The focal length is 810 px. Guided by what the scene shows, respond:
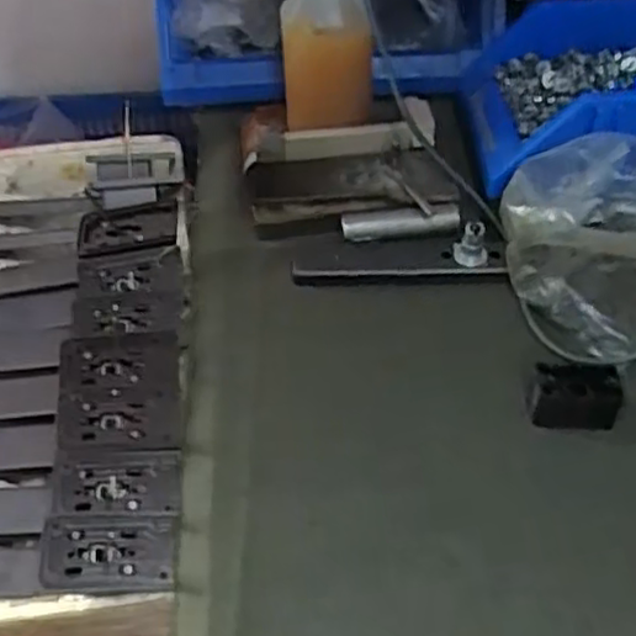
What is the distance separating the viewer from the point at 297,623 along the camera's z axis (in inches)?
17.67

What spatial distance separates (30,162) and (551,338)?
21.07 inches

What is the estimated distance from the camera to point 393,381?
1.876ft

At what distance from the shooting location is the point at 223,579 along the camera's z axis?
1.521 feet

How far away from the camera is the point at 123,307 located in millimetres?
622

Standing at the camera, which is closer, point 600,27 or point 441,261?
point 441,261

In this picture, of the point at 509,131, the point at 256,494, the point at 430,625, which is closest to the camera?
the point at 430,625

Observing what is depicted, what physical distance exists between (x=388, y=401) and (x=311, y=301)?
10.3 centimetres

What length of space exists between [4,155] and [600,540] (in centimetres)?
64.7

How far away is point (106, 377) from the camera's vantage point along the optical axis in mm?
583

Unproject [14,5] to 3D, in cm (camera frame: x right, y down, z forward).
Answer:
(-38.9, -40.0, 101.0)

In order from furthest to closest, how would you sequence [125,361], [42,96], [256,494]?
1. [42,96]
2. [125,361]
3. [256,494]

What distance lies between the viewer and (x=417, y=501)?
50.1cm

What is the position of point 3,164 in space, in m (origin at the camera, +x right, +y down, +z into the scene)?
(-0.318, -0.155, 0.803)

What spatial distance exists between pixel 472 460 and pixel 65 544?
260mm

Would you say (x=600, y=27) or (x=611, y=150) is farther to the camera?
(x=600, y=27)

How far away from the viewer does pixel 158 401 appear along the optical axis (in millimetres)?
575

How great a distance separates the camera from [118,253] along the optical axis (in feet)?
2.142

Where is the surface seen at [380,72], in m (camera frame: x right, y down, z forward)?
(0.057, -0.228, 0.750)

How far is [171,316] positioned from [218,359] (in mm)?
73

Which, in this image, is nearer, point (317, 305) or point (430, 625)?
point (430, 625)

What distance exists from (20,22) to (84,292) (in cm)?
58.5

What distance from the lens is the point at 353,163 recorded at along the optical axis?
68.1 cm
